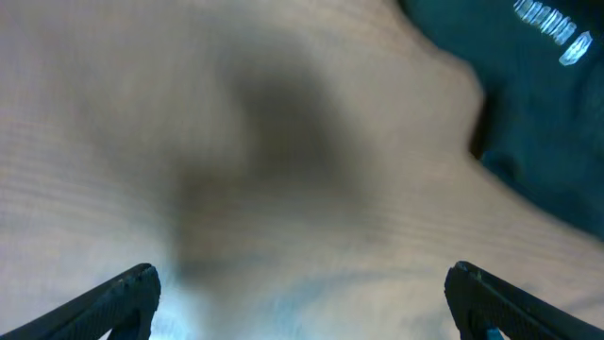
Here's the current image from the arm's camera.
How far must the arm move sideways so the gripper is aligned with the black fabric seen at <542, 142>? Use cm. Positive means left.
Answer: -22.2
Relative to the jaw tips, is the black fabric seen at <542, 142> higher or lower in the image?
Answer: higher
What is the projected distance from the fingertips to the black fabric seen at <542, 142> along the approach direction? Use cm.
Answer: 19.5
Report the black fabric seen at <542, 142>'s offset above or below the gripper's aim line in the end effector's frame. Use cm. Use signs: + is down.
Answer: 2.8
